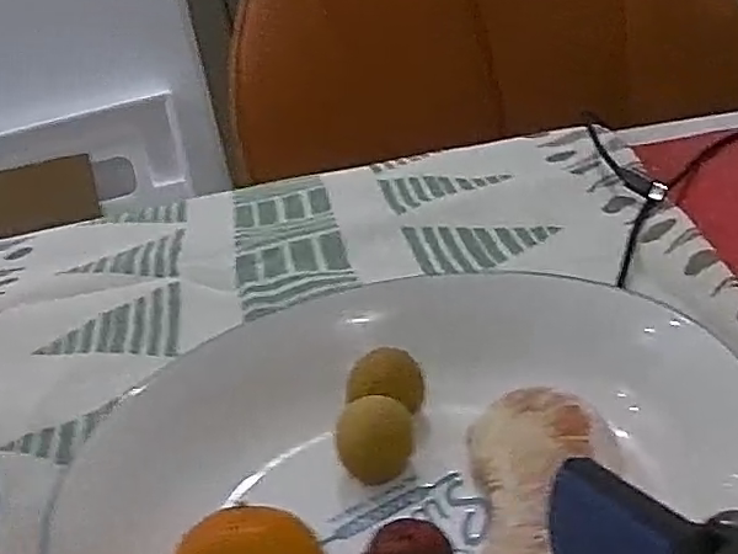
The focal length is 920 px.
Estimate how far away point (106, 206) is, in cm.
185.9
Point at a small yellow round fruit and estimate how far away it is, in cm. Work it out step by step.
Pixel: (374, 429)
Edge pixels: (373, 394), (373, 484)
Apparent span = 484 − 394 = 90 px
True span ≈ 2.9 cm
Distance from the camera = focal length × true span / apparent span = 920 × 2.9 / 90 = 29.6 cm
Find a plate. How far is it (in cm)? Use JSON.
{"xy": [238, 422], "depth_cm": 31.6}
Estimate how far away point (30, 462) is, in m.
0.349
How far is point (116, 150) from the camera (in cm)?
182.1
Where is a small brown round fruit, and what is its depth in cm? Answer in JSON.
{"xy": [408, 550], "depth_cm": 23.4}
